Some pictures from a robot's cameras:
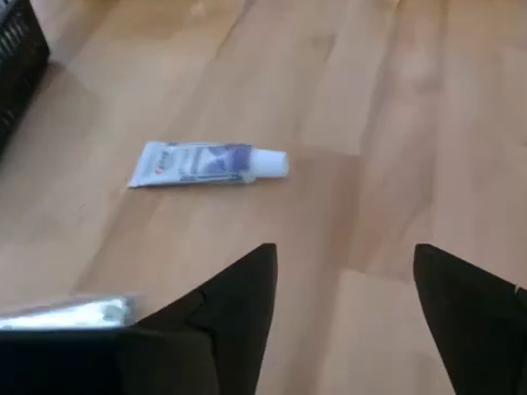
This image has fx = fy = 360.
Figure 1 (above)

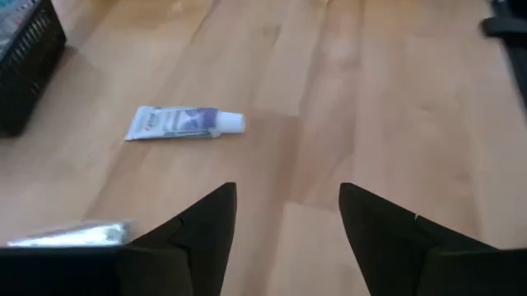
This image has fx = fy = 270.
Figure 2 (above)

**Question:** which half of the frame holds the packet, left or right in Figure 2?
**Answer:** Left

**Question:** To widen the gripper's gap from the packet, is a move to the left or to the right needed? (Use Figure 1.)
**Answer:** Right

